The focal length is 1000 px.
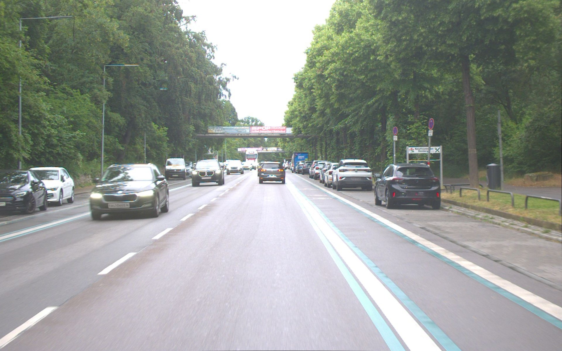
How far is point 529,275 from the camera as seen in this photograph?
13.7m

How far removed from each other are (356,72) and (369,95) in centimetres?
1373

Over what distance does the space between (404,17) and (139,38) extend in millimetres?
35959

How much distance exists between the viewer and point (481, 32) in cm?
3341

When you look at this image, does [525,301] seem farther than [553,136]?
No

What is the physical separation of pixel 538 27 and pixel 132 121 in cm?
4493

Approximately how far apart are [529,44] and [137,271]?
21953 millimetres

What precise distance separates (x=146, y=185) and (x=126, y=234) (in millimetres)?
6675

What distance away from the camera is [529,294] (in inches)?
464

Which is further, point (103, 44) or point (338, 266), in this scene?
point (103, 44)

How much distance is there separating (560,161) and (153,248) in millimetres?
34906

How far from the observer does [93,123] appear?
57833 millimetres

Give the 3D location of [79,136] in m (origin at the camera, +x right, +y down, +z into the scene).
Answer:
(-10.64, -1.88, 53.38)

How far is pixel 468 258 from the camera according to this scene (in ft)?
52.9

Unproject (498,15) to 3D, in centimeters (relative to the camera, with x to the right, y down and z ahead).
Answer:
(712, -505, 3249)

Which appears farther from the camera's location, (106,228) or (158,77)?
(158,77)

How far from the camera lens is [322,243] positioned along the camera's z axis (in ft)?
60.7

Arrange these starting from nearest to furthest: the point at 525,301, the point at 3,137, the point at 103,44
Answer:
the point at 525,301, the point at 3,137, the point at 103,44

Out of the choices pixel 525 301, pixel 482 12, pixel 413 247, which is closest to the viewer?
pixel 525 301

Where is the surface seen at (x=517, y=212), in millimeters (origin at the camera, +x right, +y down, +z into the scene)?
(6028, 1016, 25366)

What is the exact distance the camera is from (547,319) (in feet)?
32.0

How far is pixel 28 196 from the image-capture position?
103ft

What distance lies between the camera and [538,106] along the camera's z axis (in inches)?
2128
